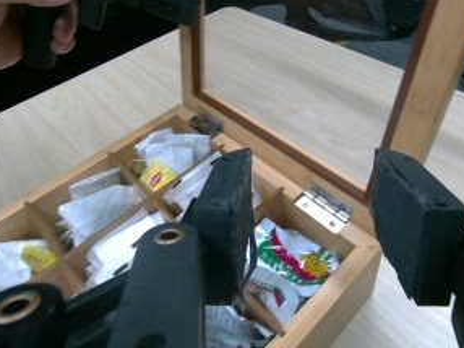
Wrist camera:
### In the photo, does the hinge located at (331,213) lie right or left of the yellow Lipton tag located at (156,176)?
right

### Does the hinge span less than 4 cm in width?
yes

